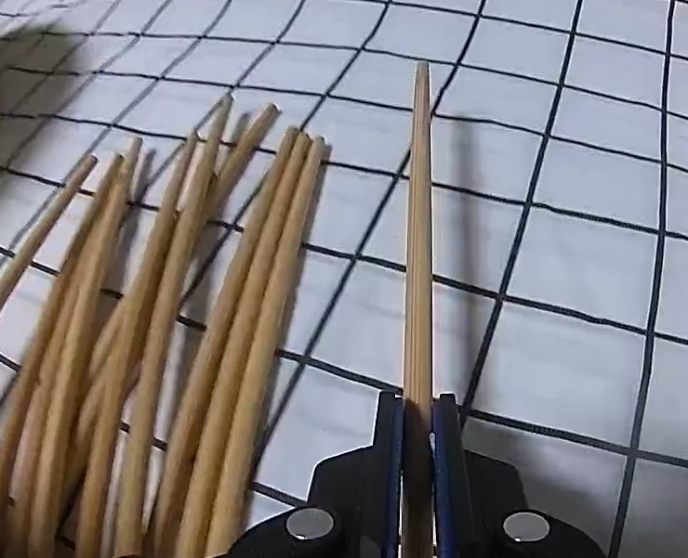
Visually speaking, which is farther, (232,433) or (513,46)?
(513,46)

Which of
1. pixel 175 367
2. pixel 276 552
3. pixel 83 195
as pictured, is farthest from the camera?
pixel 83 195

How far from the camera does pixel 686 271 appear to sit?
0.520ft

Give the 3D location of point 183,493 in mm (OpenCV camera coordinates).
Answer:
(-43, 56, 140)

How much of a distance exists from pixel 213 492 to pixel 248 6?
0.256 m

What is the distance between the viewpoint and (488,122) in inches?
8.37

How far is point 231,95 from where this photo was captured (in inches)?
9.70

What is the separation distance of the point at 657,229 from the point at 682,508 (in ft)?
0.308

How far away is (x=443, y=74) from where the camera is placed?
0.236 meters

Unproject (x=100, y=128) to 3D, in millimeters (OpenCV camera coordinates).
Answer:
(-116, -70, 247)

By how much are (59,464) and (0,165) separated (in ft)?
0.574

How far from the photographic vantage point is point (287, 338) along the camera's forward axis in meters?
0.166

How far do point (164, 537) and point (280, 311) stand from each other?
0.240 feet

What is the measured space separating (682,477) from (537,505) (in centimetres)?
4.0

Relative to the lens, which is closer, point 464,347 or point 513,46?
point 464,347

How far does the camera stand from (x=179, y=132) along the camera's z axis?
0.775 ft

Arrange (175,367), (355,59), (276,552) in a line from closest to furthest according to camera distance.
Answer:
(276,552), (175,367), (355,59)

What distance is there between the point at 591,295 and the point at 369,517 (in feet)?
0.367

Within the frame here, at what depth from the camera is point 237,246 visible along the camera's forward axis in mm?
188

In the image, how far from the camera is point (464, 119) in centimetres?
21.5

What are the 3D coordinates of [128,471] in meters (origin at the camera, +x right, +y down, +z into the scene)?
(-0.059, 0.051, 0.142)

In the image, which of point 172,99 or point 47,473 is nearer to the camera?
point 47,473

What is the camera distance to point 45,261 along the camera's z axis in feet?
0.661
